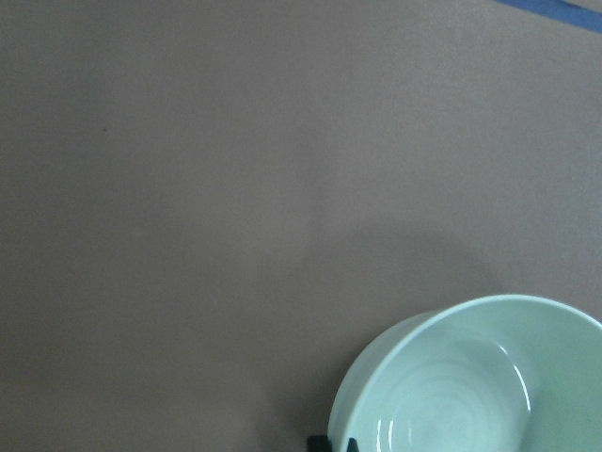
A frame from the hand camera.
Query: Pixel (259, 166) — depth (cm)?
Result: around 18.3 centimeters
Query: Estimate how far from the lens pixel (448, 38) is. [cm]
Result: around 20.1 centimeters
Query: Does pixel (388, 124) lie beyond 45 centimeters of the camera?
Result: no
